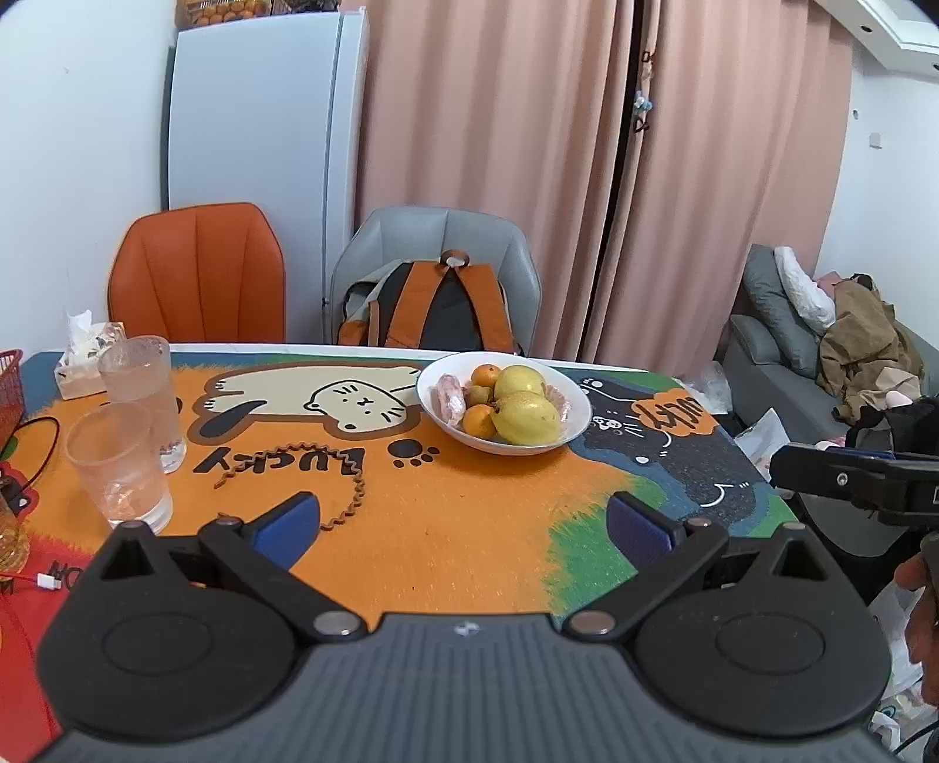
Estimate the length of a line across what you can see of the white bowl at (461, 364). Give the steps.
Physical size ≈ 20.6 cm
Edge pixels: (417, 387), (589, 421)
Apparent size = √((589 - 417)² + (421 - 387)²) = 175 px
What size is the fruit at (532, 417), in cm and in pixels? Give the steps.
Physical size ≈ 7.4 cm
Edge pixels: (491, 417), (560, 417)
Apparent size = 560 - 491 = 69 px
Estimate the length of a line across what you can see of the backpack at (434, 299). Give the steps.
Physical size ≈ 35.3 cm
Edge pixels: (345, 294), (506, 303)
Apparent size = √((506 - 345)² + (303 - 294)²) = 161 px
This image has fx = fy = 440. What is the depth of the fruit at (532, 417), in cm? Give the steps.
Depth = focal length × physical size / apparent size = 440 × 7.4 / 69 = 47.2 cm
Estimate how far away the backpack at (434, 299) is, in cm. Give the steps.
Depth = focal length × physical size / apparent size = 440 × 35.3 / 161 = 96.5 cm
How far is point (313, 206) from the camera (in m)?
1.073
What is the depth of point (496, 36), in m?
1.223
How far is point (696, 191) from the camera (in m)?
1.585
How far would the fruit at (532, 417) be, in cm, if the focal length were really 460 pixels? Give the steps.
Depth = focal length × physical size / apparent size = 460 × 7.4 / 69 = 49.3 cm
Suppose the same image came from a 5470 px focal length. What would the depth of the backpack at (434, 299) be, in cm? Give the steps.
Depth = focal length × physical size / apparent size = 5470 × 35.3 / 161 = 1199.3 cm
